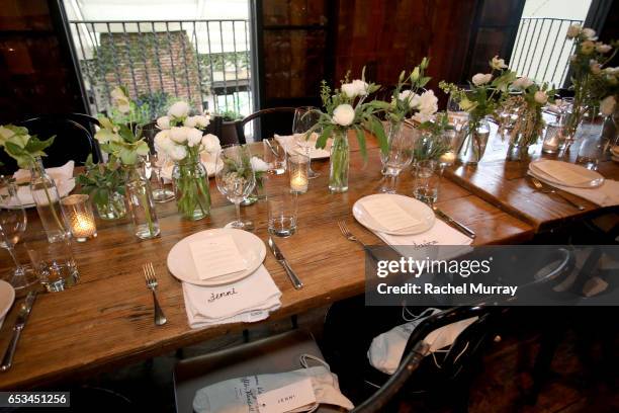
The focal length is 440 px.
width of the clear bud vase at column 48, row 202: 0.06 metres.
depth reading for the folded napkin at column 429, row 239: 1.17 metres.
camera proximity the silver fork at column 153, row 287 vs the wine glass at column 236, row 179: The silver fork.
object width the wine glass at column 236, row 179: 0.11 metres.
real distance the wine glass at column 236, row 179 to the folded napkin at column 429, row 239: 0.54 metres.
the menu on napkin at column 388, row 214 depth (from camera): 1.26 metres.
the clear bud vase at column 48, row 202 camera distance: 1.11 metres.
